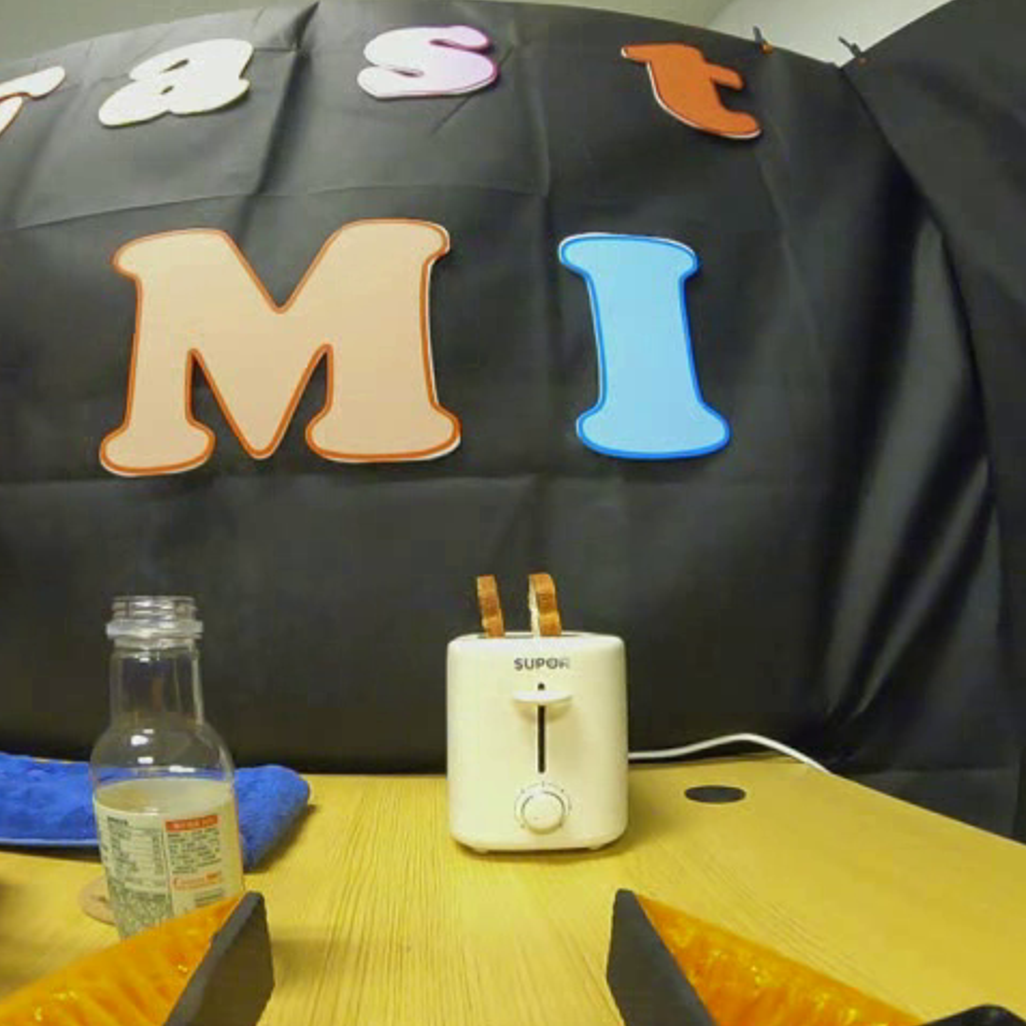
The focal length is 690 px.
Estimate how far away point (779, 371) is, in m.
0.604
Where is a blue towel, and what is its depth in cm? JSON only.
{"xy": [20, 799], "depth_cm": 41.9}
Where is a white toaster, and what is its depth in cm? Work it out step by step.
Pixel: (536, 685)
Edges: (448, 741), (627, 741)
Apparent span = 627 − 448 = 179 px
Real span ≈ 11.3 cm
Distance = focal length × real span ÷ apparent span = 690 × 11.3 ÷ 179 = 43.6 cm
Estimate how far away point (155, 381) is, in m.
0.609
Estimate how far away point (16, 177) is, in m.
0.615
